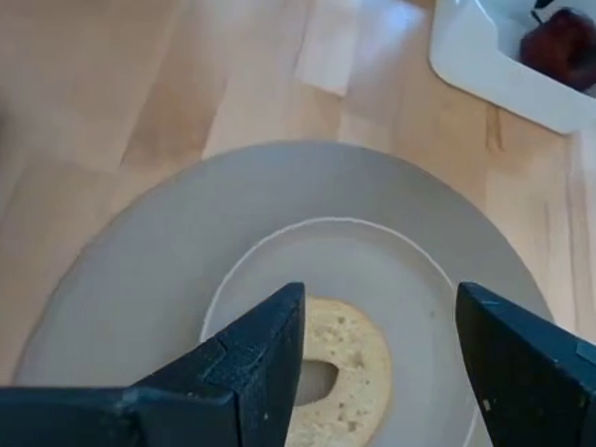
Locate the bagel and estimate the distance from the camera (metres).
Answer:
(342,360), 0.267 metres

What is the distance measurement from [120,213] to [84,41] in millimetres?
130

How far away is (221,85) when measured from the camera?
1.095ft

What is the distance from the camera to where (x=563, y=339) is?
0.069m

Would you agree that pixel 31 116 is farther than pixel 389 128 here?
No

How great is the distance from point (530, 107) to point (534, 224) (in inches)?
4.48

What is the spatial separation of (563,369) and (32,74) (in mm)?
338

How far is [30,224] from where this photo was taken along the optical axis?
0.875 ft

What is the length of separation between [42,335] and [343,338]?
16.8 cm

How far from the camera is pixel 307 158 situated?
13.02 inches

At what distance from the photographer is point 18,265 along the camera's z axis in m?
0.258

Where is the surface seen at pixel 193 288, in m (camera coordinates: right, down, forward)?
(-0.064, 0.040, 0.277)

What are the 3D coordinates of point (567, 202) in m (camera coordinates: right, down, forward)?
(0.261, -0.020, 0.398)

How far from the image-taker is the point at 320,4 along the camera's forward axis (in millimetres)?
391

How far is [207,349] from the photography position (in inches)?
2.82

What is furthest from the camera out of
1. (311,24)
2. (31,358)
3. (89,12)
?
(311,24)

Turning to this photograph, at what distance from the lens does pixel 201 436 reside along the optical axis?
49mm

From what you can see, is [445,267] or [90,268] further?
[445,267]
